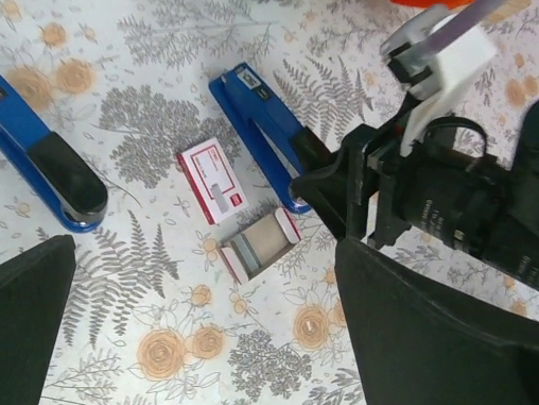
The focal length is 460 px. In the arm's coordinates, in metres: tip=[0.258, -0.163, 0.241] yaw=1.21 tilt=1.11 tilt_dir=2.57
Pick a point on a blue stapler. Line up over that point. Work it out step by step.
Blue stapler: at (264, 121)
Spot straight below the gripper: (94, 262)
Gap right in the image ≈ 0.132 m
Gap up in the image ≈ 0.120 m
Image right, in the arm's axes = (cos(yaw), sin(yaw)) = (cos(1.21), sin(1.21)) = (0.353, 0.936)
Image up, in the arm's axes = (-sin(yaw), cos(yaw)) = (-0.936, 0.353)
Move = gap right × image right + gap up × image up = 0.132 × (0.353, 0.936) + 0.120 × (-0.936, 0.353) = (-0.066, 0.166) m
Target = tip + move = (0.258, -0.163) + (-0.066, 0.166) = (0.192, 0.003) m
Distance to move = √((-0.066)² + 0.166²) = 0.179 m
Lined up before moving (within 0.02 m)? 0.179 ≥ 0.02, so no
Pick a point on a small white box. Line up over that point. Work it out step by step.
Small white box: at (205, 164)
Spot straight below the gripper: (94, 262)
Gap right in the image ≈ 0.088 m
Gap up in the image ≈ 0.086 m
Image right, in the arm's axes = (cos(yaw), sin(yaw)) = (cos(1.21), sin(1.21)) = (0.353, 0.936)
Image up, in the arm's axes = (-sin(yaw), cos(yaw)) = (-0.936, 0.353)
Move = gap right × image right + gap up × image up = 0.088 × (0.353, 0.936) + 0.086 × (-0.936, 0.353) = (-0.049, 0.113) m
Target = tip + move = (0.258, -0.163) + (-0.049, 0.113) = (0.209, -0.050) m
Distance to move = √((-0.049)² + 0.113²) = 0.123 m
Lined up before moving (within 0.02 m)? 0.123 ≥ 0.02, so no
